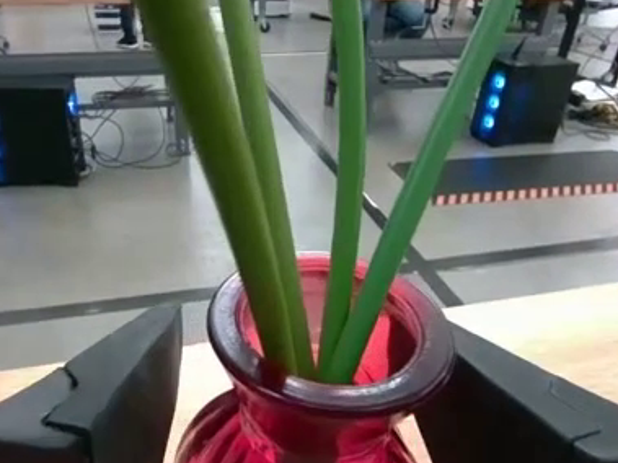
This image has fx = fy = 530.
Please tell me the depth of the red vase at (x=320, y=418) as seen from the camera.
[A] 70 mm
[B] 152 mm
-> [A]
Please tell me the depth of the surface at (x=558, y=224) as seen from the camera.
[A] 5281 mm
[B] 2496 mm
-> [B]
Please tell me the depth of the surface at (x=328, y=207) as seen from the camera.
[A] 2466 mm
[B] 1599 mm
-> [A]
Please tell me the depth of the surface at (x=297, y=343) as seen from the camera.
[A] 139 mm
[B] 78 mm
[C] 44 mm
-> [B]
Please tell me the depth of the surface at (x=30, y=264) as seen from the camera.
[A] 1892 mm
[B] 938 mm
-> [A]
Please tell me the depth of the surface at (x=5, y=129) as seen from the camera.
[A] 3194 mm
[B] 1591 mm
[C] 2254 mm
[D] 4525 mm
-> [C]
